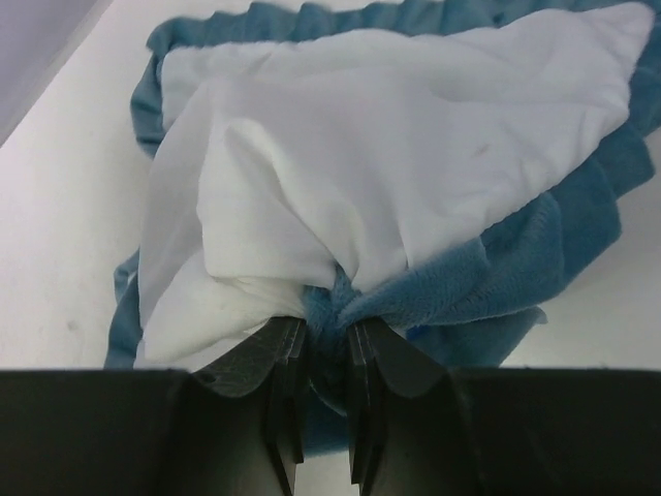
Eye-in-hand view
Is the distance from the camera to the point at 243,19 smaller than the distance from the camera to the point at 423,398? Write 1 for yes and 0 for no. 0
Which is the closer of the two, the pillowcase at 340,208 or the point at 42,117? the pillowcase at 340,208
Give me the depth of the point at 444,417. In centimetres, please. about 3.3 cm
